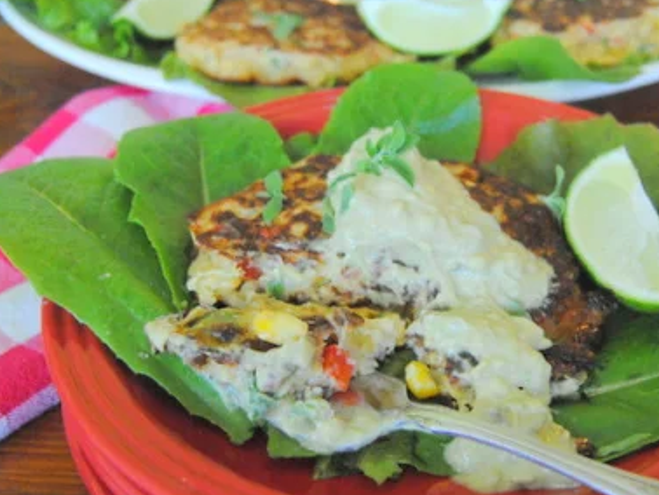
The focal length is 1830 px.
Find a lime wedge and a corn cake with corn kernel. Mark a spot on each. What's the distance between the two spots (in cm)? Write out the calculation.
Lime wedge: at (625, 237), depth: about 51.3 cm
Corn cake with corn kernel: at (321, 278), depth: about 49.7 cm
Gap across the image: about 8.5 cm
Depth gap = 51.3 - 49.7 = 1.6 cm
Distance = sqrt(gap across the image^2 + depth gap^2) = sqrt(8.5^2 + 1.6^2) = 8.6 cm
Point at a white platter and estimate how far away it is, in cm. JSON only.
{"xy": [529, 89], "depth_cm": 63.4}
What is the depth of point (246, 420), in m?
0.464
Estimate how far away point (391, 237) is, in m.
0.491
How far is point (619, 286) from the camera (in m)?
0.502
